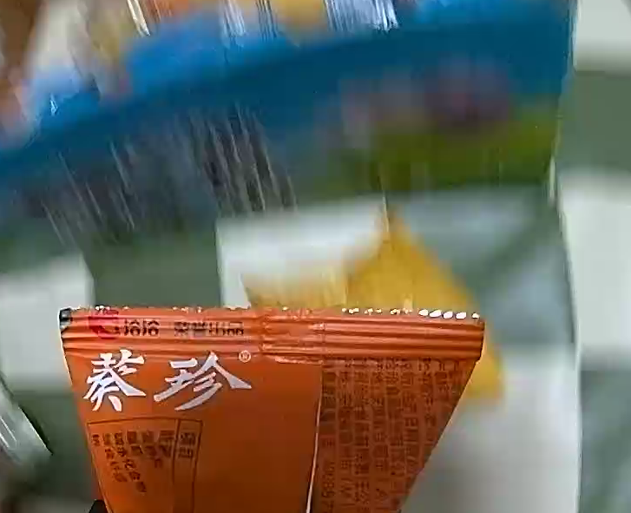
Query: How far are point x=465, y=464 and point x=80, y=370 from each other, in centimeters?
Result: 18.6
Query: I'm wondering how far point x=319, y=363 is from point x=473, y=143. In centimeters, please.
Result: 15.8
Query: Calculate the distance from point x=157, y=364 to point x=94, y=248. In centimeters, please.
Result: 22.5
Query: Of the two, point x=80, y=370 and point x=462, y=503, which one is farther back?
Result: point x=462, y=503
Query: How much more distant than point x=157, y=364 is point x=465, y=464, in centimeters?
Result: 13.7
Query: How far back from the lens is point x=94, y=248, in centimeters?
Result: 28.2
Query: From the camera's viewpoint, is point x=319, y=363 closer in than point x=473, y=143? Yes or no?
Result: Yes
